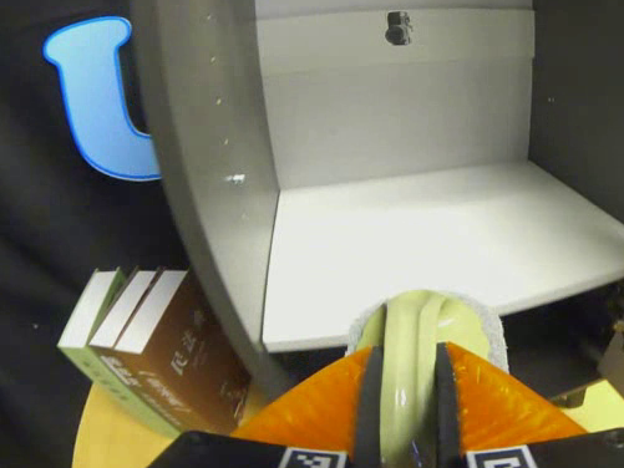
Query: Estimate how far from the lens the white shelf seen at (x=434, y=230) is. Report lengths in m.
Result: The depth is 0.388 m.
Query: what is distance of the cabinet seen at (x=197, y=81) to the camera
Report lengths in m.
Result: It's about 0.221 m away.
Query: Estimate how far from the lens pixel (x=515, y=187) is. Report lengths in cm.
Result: It's about 44.6 cm away.
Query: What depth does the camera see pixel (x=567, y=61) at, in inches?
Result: I'd say 14.0 in.
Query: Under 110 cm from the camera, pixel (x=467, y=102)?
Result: yes
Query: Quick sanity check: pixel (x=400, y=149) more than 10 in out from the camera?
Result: yes
